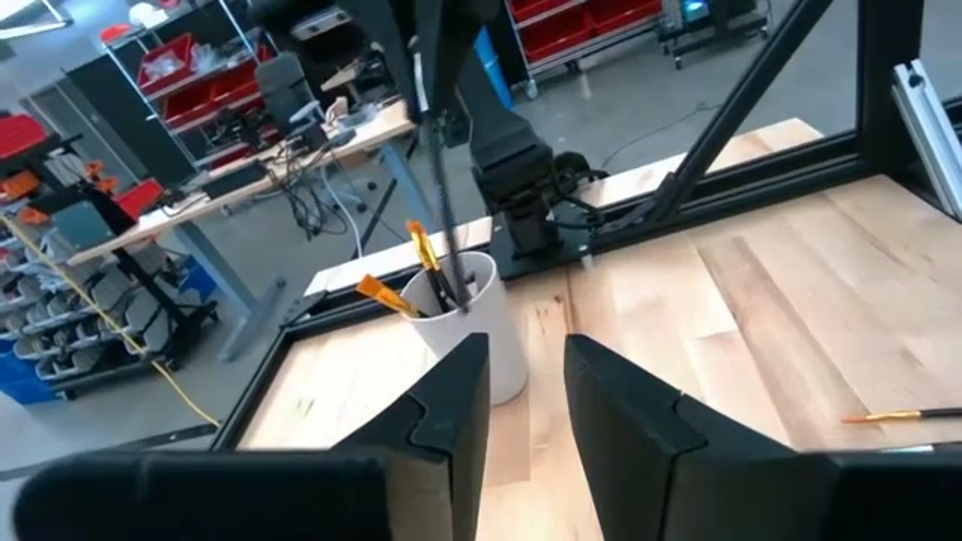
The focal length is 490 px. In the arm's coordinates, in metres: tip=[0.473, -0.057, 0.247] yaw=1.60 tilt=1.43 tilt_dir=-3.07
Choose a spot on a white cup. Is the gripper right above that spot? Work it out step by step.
White cup: at (442, 329)
Going straight down, the gripper lands: below the image
Gap right in the image ≈ -0.089 m
Gap up in the image ≈ 0.220 m
Image right, in the arm's axes = (cos(yaw), sin(yaw)) = (cos(1.60), sin(1.60)) = (-0.029, 1.000)
Image up, in the arm's axes = (-sin(yaw), cos(yaw)) = (-1.000, -0.029)
Move = gap right × image right + gap up × image up = -0.089 × (-0.029, 1.000) + 0.220 × (-1.000, -0.029) = (-0.217, -0.095) m
Target = tip + move = (0.473, -0.057) + (-0.217, -0.095) = (0.256, -0.152) m
Length of the move = √((-0.217)² + (-0.095)²) = 0.237 m
Lined up (within 0.02 m)? 0.237 ≥ 0.02, so no
